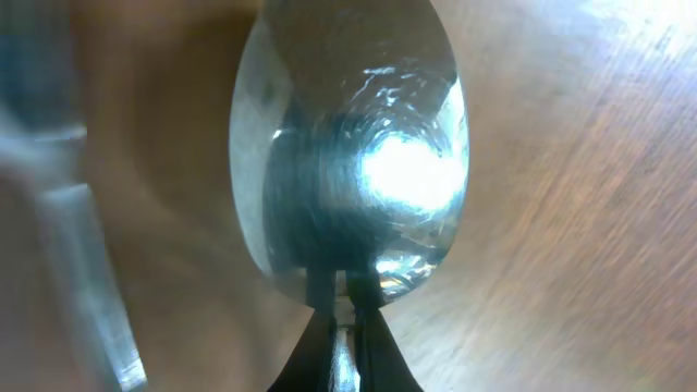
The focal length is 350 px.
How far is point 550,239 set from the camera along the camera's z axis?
13.3 centimetres

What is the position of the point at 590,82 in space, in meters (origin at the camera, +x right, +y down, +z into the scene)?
(0.074, -0.034, 0.105)

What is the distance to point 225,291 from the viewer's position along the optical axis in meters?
0.137

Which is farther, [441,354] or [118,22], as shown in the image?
[441,354]

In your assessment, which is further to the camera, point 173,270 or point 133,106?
point 173,270

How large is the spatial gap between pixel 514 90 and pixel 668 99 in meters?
0.051

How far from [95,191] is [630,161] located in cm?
17.8

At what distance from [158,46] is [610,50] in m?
0.127

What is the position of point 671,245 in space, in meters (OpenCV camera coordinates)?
(0.129, 0.020, 0.139)

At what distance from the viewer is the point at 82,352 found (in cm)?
14.8

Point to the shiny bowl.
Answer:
[349, 154]

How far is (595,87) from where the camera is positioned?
0.106 metres

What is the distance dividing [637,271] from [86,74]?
0.208 meters

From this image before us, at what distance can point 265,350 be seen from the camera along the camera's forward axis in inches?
6.08

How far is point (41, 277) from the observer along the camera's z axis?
128 mm

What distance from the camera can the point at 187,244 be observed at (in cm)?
12.5

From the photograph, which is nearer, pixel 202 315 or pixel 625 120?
pixel 625 120

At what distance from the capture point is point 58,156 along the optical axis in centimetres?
10.7
